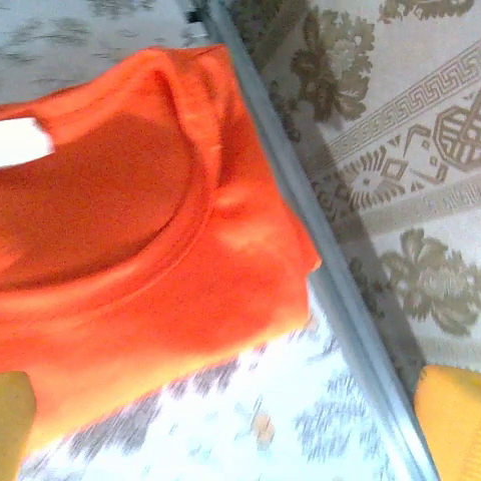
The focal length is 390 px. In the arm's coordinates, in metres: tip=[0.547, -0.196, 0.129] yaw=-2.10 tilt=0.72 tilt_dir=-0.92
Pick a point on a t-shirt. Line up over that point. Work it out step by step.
T-shirt: pixel (110, 266)
Going straight down, the gripper lands at: (169, 363)
Offset right in the image ≈ -0.025 m
Offset up in the image ≈ 0.039 m
Image right, in the arm's axes = (cos(yaw), sin(yaw)) = (cos(-2.10), sin(-2.10)) = (-0.505, -0.863)
Image up, in the arm's axes = (-sin(yaw), cos(yaw)) = (0.863, -0.505)
Move = offset right * image right + offset up * image up = -0.025 * (-0.505, -0.863) + 0.039 * (0.863, -0.505) = (0.046, 0.002) m
Goal = tip + move = (0.547, -0.196) + (0.046, 0.002) = (0.593, -0.194) m
Length of the move = sqrt(0.046^2 + 0.002^2) = 0.046 m
Lined up to begin with (within 0.02 m)? 0.046 >= 0.02, so no
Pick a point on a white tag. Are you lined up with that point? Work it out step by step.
White tag: pixel (1, 144)
Going straight down, the gripper lands at: (169, 363)
Offset right in the image ≈ -0.066 m
Offset up in the image ≈ 0.082 m
Image right, in the arm's axes = (cos(yaw), sin(yaw)) = (cos(-2.10), sin(-2.10)) = (-0.505, -0.863)
Image up, in the arm's axes = (-sin(yaw), cos(yaw)) = (0.863, -0.505)
Move = offset right * image right + offset up * image up = -0.066 * (-0.505, -0.863) + 0.082 * (0.863, -0.505) = (0.104, 0.016) m
Goal = tip + move = (0.547, -0.196) + (0.104, 0.016) = (0.651, -0.180) m
Length of the move = sqrt(0.104^2 + 0.016^2) = 0.105 m
Lined up (within 0.02 m)? 0.105 >= 0.02, so no
